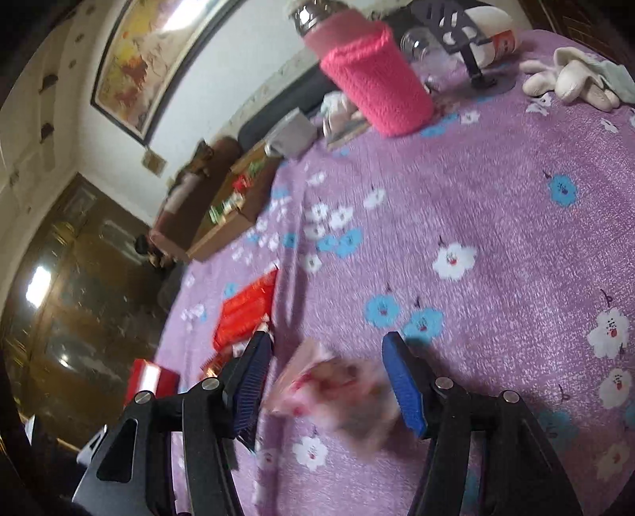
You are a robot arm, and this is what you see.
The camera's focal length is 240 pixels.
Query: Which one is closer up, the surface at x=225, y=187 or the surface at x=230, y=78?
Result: surface at x=225, y=187
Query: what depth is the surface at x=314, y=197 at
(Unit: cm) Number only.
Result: 25.4
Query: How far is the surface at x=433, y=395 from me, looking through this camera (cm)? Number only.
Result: 7.0
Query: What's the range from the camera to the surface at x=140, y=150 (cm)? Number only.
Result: 171.8
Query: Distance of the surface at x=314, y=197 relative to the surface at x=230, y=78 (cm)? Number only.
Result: 167.7
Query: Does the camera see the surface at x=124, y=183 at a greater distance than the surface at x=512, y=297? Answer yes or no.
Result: Yes
